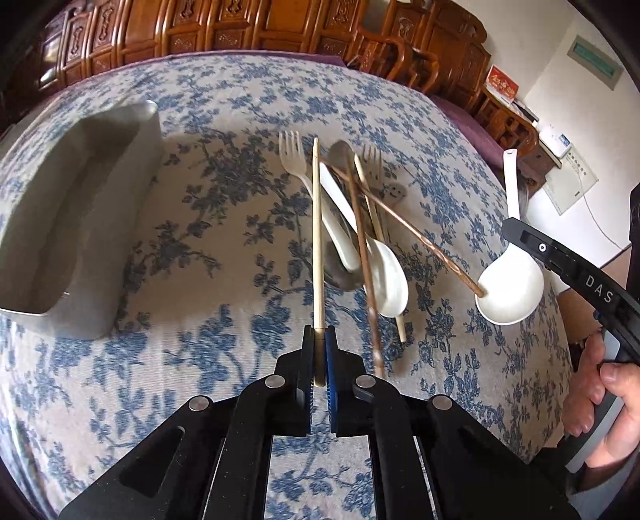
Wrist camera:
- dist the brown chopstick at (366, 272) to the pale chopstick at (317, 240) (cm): 4.1
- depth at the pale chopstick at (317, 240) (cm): 14.5
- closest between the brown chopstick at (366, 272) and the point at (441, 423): point at (441, 423)
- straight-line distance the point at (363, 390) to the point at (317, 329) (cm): 4.6
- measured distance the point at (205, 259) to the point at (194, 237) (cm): 2.1
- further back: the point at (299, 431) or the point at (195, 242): point at (195, 242)
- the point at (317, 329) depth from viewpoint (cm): 11.6
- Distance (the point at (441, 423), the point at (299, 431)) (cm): 4.4
